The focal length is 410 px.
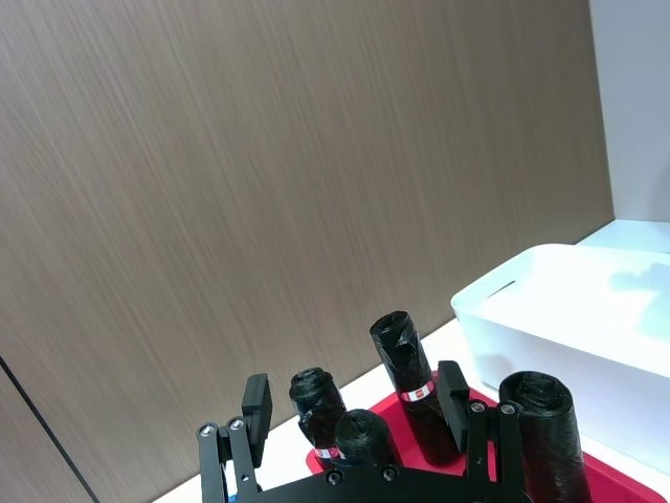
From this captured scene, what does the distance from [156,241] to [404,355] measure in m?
0.31

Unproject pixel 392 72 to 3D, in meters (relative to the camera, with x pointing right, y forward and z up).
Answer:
(0.078, 0.576, 0.244)

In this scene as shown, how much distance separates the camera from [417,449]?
445 mm

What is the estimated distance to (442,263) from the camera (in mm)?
663

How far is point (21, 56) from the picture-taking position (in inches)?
16.04

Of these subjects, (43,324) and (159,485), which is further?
(159,485)

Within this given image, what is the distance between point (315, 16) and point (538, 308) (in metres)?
0.50

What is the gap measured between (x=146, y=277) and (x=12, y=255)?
12.9 centimetres

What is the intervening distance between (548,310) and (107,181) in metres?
0.59

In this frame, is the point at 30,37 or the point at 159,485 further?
the point at 159,485

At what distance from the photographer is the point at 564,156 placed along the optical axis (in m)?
0.74

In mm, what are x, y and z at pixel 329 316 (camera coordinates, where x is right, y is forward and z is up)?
(-10, 586, -99)

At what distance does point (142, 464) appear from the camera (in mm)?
493

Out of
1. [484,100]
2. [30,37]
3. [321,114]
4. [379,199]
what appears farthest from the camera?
[484,100]

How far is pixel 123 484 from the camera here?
0.48m

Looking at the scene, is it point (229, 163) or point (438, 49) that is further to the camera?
point (438, 49)

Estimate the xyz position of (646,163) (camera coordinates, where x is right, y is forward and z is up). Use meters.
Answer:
(0.555, 0.732, 0.149)

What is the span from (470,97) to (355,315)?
14.91 inches

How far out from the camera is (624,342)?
0.51m

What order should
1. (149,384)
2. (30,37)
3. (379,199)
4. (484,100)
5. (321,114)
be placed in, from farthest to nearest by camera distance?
(484,100)
(379,199)
(321,114)
(149,384)
(30,37)

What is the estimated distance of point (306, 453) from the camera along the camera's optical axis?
1.699ft

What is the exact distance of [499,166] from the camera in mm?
684

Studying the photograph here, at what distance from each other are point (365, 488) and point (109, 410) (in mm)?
463
